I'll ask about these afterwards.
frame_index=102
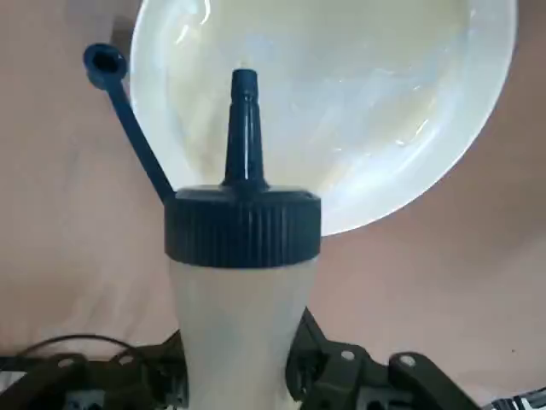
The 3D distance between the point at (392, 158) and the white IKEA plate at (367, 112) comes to 0.037 metres.
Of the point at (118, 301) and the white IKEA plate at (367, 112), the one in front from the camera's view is the white IKEA plate at (367, 112).
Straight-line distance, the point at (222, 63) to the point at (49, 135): 0.104 metres.
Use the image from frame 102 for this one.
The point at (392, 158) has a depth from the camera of 0.208 metres.
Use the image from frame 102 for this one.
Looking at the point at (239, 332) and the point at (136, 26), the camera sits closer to the point at (239, 332).
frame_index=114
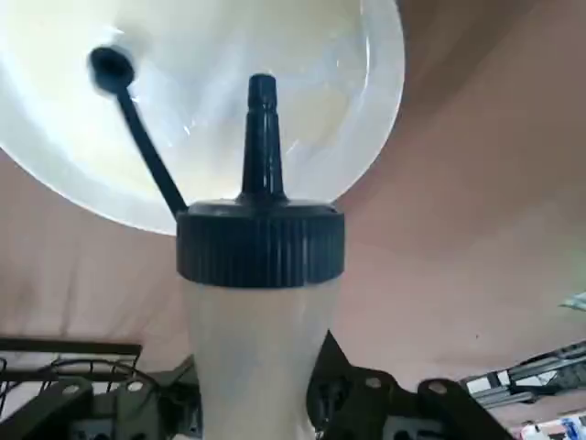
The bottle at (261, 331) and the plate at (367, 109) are 0.125 metres apart.
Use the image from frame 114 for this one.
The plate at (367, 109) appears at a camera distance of 0.173 metres.
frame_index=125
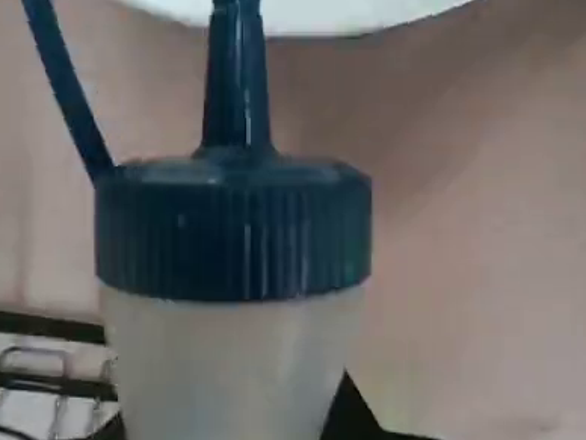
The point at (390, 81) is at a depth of 0.202 metres.
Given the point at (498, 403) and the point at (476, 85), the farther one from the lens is the point at (498, 403).
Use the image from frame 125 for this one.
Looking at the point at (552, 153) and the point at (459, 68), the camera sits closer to the point at (459, 68).
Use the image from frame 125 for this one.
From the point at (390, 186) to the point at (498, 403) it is 0.334 metres.
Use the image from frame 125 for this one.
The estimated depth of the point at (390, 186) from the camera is 0.252 metres.
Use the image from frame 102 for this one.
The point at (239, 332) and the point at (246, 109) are 0.066 metres apart.
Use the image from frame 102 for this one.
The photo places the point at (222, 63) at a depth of 0.162 metres.
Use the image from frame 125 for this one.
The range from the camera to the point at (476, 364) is 0.433 metres.
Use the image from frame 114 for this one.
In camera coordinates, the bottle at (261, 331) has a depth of 0.090 metres.
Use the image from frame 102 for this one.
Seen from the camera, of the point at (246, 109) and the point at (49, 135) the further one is the point at (49, 135).
